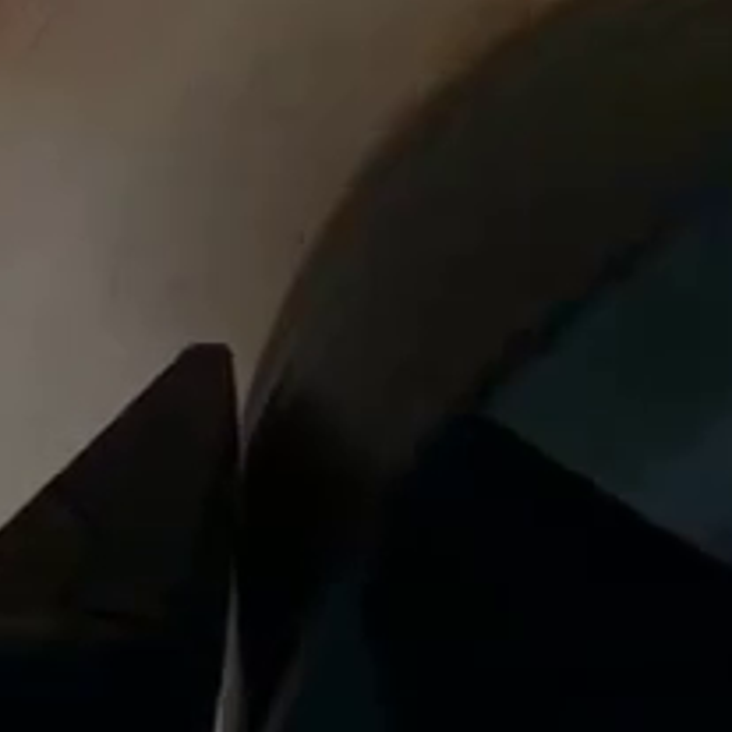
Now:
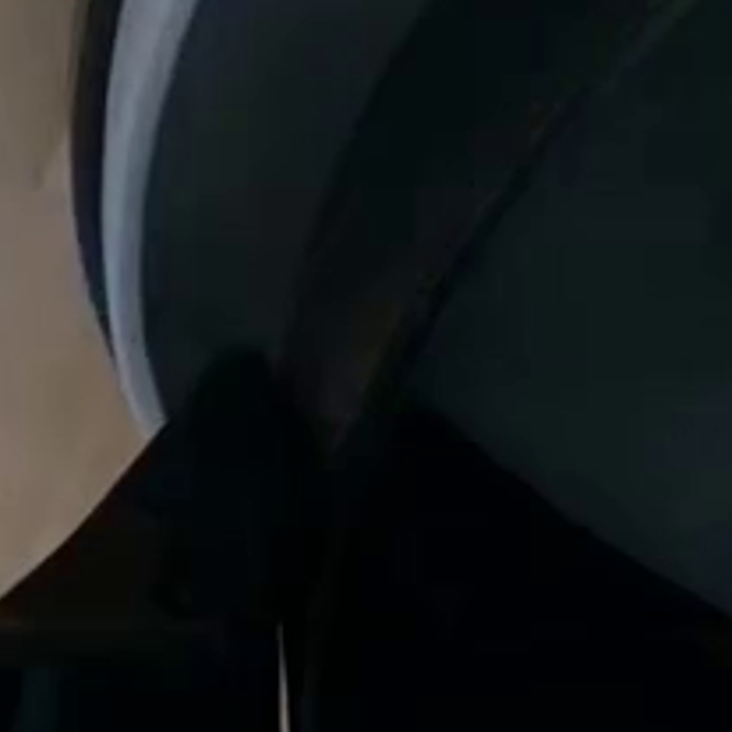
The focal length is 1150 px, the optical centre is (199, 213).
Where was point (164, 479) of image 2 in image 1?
on the gripper
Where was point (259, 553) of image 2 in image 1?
on the gripper
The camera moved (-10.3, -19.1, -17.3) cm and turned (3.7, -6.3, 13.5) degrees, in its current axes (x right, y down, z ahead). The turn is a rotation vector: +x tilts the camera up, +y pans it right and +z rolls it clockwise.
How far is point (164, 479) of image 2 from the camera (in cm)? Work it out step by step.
Match in image 1: it moves with the camera, so can't triangulate
Estimated depth ≈ 7.6 cm
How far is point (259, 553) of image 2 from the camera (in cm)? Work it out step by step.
Match in image 1: it moves with the camera, so can't triangulate
Estimated depth ≈ 6.7 cm
